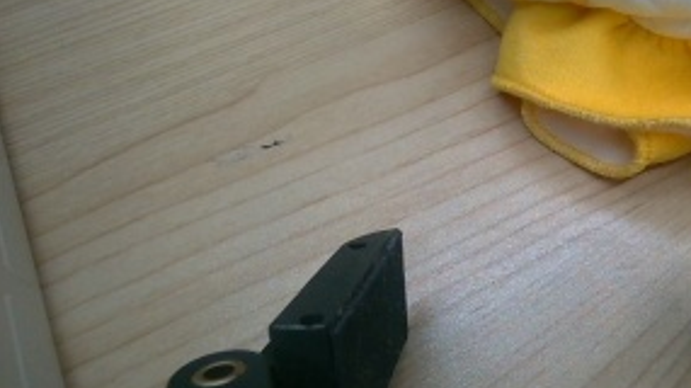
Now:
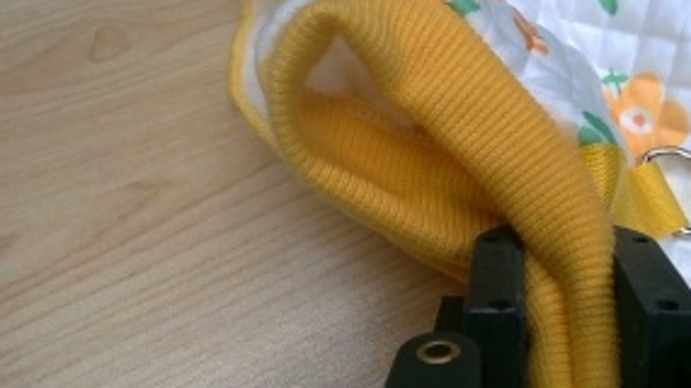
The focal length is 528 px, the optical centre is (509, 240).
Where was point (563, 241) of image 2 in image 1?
out of view
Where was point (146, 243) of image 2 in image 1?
out of view
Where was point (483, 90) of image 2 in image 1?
out of view
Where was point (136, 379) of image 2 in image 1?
out of view
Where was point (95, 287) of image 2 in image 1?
out of view
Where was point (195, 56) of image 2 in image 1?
out of view
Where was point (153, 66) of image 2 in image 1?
out of view
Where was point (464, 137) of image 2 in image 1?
out of view
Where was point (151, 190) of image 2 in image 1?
out of view
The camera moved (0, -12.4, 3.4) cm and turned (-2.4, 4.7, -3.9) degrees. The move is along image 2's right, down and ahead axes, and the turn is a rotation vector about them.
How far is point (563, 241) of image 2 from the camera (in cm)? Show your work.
Match in image 1: out of view, so can't triangulate
Estimated depth ≈ 8.8 cm
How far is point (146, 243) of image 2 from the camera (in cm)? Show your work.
Match in image 1: out of view, so can't triangulate
Estimated depth ≈ 13.3 cm
